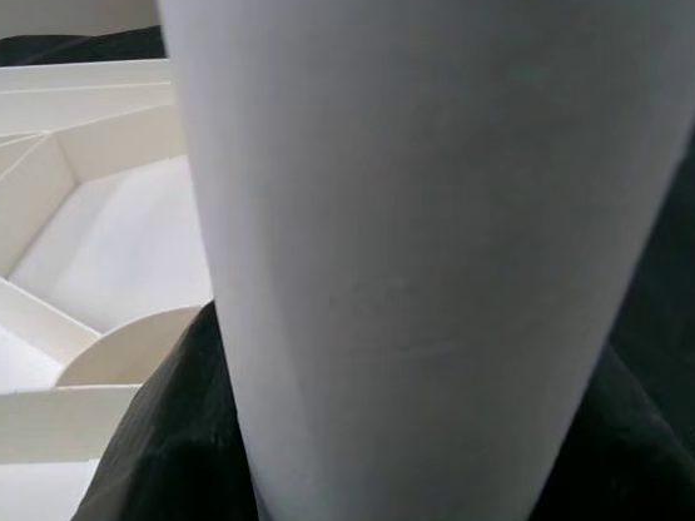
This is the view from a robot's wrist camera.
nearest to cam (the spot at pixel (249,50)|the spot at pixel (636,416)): spot at pixel (249,50)
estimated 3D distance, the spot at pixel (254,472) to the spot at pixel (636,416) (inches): 2
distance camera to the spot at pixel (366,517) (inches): 2
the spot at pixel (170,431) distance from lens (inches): 2
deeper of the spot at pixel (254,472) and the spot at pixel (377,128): spot at pixel (254,472)
